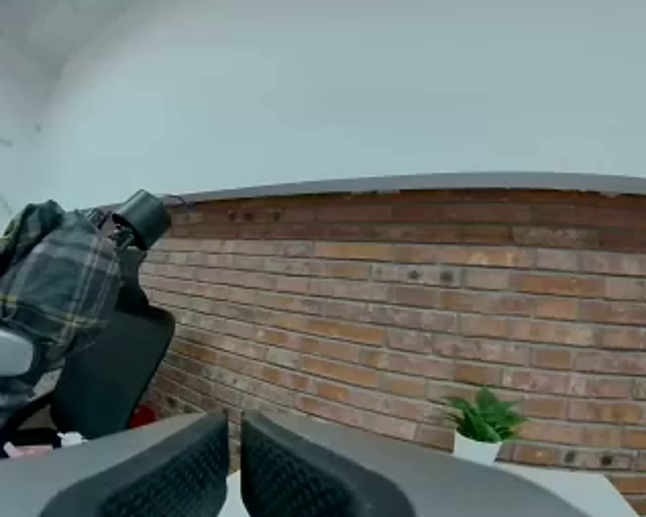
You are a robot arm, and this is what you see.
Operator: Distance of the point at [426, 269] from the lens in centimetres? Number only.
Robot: 88.4
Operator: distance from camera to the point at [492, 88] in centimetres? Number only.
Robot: 74.4
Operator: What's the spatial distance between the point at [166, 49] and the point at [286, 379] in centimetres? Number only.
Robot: 171.6
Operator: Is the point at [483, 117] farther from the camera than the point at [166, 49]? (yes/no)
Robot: no
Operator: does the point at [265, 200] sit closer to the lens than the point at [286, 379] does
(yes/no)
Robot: no
